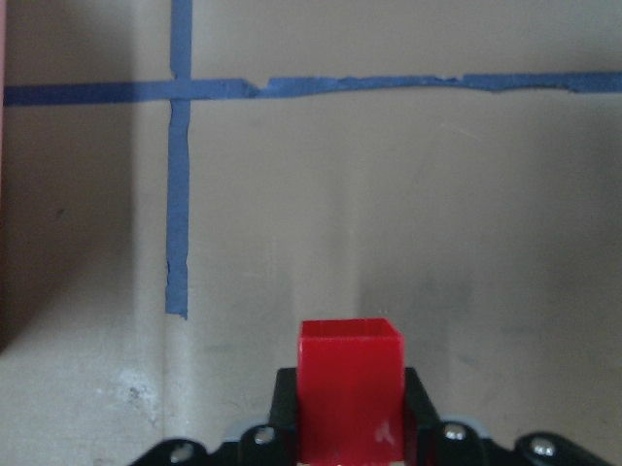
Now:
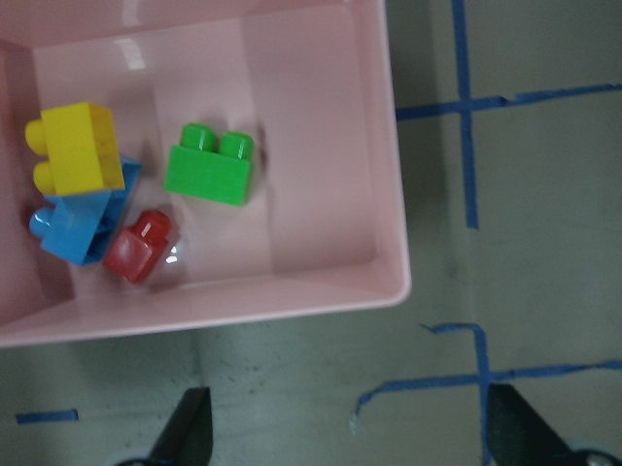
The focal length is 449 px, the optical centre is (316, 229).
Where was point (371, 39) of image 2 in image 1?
out of view
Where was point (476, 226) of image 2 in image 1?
[185, 313]
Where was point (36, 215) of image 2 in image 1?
out of view
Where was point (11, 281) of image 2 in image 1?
out of view
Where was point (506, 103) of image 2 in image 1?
[255, 93]
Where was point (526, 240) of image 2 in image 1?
[276, 348]
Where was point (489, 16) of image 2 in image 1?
out of view
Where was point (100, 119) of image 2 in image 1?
out of view
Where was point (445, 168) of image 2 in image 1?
[136, 198]
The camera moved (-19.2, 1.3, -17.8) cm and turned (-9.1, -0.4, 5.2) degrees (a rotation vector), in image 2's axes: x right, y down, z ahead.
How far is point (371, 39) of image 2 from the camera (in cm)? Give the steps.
Match in image 1: out of view, so can't triangulate
Depth by eye: about 30.1 cm
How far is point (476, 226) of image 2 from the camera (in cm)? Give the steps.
Match in image 1: (185, 313)
Lens distortion: small
With the camera's turn undone = (185, 313) rotated by (9.1, 0.4, -5.2) degrees = (196, 252)
Disparity in x = 196 - 476 = -280 px
Pixels from centre = 196 - 316 = -120 px
Depth = (focal length * move right - pixels from centre * move ahead) / disparity = (449 * (-19.2) - (-120) * (-17.8)) / (-280) = (-8620.8 - 2136) / (-280) = -10756.8 / (-280) = 38.4 cm
